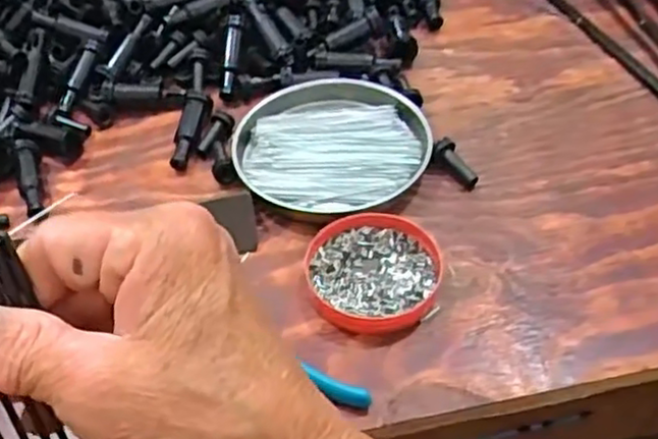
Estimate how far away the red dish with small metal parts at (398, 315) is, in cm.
43.2
